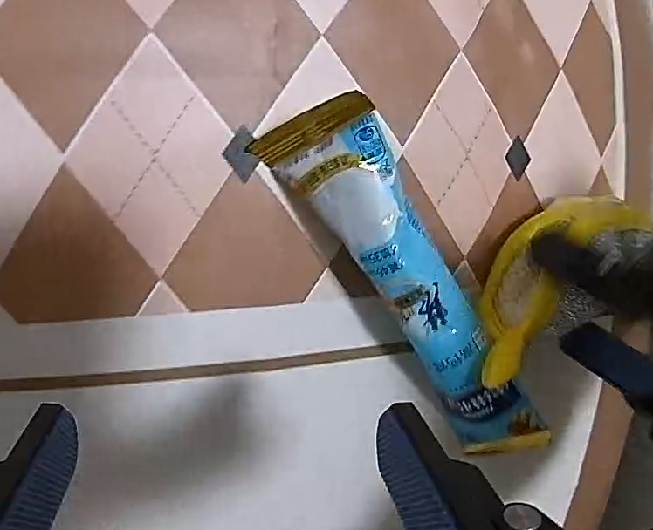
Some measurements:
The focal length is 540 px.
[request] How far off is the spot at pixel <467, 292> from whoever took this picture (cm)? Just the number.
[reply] 21.8
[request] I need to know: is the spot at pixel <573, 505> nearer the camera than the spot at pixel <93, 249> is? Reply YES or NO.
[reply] NO.
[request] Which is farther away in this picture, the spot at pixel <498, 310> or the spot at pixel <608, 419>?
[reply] spot at pixel <608, 419>
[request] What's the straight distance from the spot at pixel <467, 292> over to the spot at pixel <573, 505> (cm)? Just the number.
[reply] 17.7
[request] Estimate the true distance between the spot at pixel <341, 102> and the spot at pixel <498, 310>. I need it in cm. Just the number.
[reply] 9.9
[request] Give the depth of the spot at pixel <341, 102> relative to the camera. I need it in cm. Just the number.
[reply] 16.1
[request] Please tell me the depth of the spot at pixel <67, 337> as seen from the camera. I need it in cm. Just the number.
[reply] 16.3
